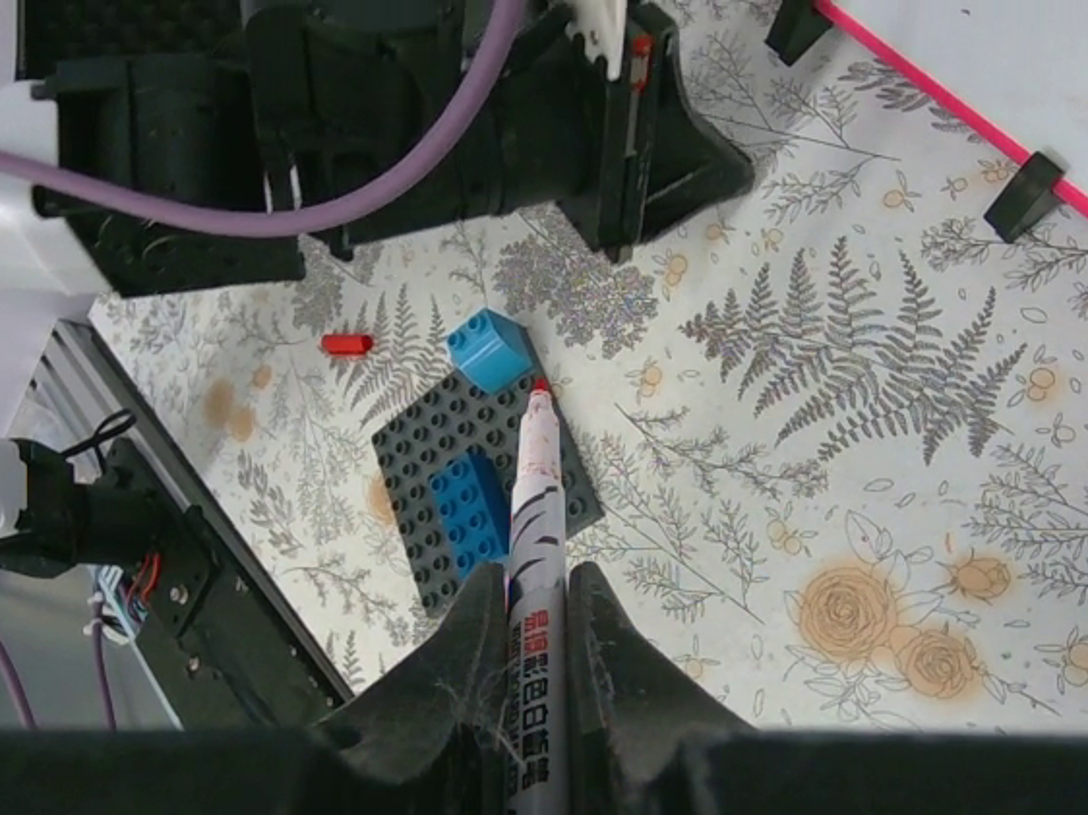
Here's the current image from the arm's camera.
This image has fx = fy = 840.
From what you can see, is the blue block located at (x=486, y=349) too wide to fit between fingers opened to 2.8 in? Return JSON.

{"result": false}

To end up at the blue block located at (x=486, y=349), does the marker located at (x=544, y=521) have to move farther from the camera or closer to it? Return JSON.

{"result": "farther"}

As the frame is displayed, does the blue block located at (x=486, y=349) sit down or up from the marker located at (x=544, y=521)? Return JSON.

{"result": "up"}

